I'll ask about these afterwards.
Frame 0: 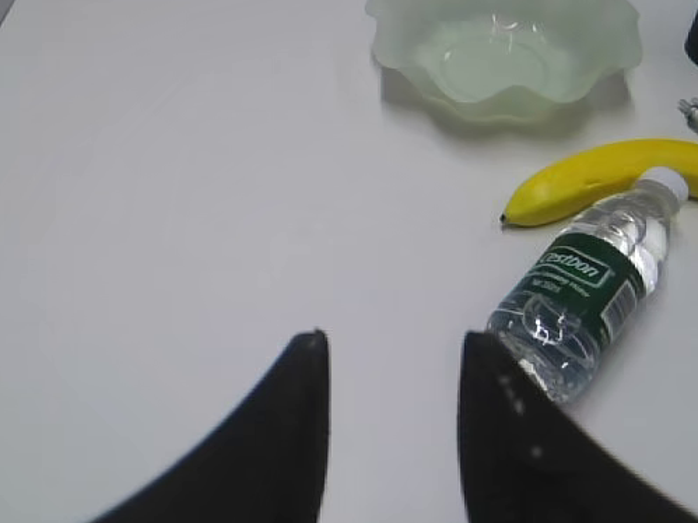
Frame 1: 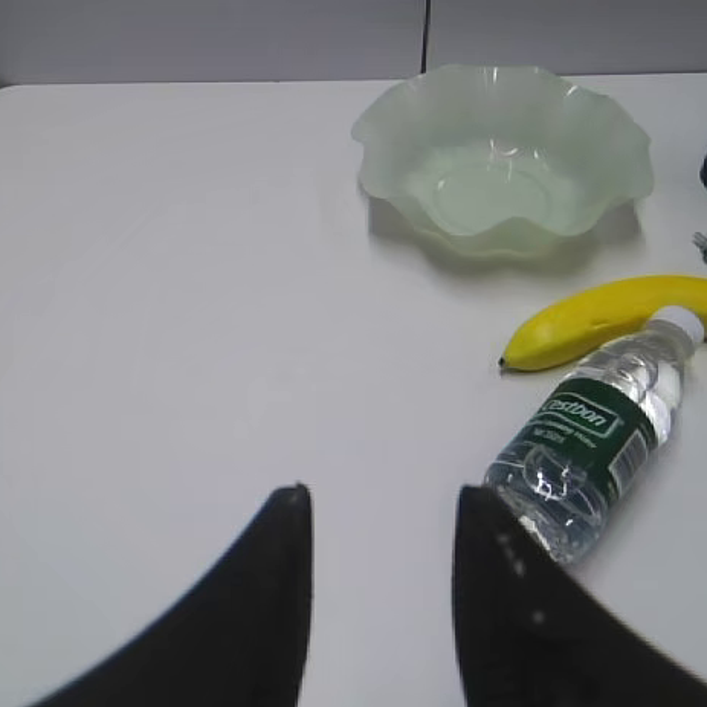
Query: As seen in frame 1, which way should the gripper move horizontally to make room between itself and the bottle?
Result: left
